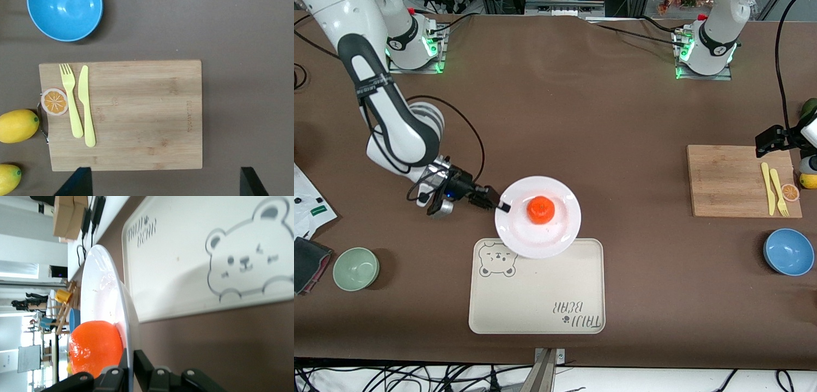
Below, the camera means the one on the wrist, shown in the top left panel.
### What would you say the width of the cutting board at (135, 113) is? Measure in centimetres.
approx. 32.5 centimetres

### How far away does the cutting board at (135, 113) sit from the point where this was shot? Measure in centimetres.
approx. 52.4 centimetres

